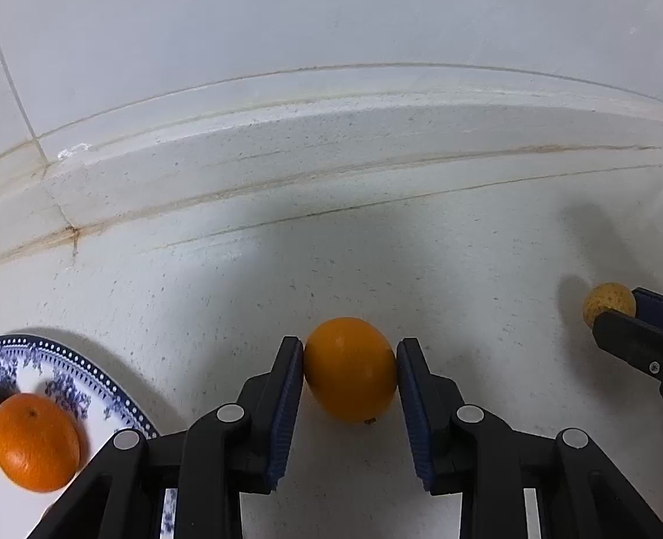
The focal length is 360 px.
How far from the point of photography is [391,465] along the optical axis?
0.12 metres

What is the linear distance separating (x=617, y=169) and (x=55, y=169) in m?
0.42

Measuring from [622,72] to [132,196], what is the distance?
0.39 metres

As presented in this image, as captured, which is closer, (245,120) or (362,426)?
(362,426)

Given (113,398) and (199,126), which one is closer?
(113,398)

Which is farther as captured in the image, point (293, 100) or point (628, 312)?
point (293, 100)

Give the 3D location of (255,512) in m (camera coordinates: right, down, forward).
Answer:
(-0.029, 0.088, 0.105)

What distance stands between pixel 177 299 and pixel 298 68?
0.418 feet

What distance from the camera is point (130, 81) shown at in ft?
0.43

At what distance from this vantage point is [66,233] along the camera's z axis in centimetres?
17.1

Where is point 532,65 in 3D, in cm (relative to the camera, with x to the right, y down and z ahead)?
(13.4, -13.7, 18.2)

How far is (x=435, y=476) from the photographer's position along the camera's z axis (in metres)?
0.06

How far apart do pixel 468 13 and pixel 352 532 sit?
24.9 centimetres

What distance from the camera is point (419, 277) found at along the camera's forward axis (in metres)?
0.17

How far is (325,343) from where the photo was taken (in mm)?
109

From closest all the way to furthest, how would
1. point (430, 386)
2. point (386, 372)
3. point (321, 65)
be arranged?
point (430, 386) → point (386, 372) → point (321, 65)

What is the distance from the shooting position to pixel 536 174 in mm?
216

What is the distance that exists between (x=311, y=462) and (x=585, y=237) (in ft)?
0.67

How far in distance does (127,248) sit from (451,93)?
0.20m

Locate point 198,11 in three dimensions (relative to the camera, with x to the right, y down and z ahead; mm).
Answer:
(-60, -112, 118)

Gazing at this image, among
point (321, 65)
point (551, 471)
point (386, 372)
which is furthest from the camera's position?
point (321, 65)

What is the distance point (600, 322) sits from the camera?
121mm

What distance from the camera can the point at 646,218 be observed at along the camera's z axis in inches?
7.95
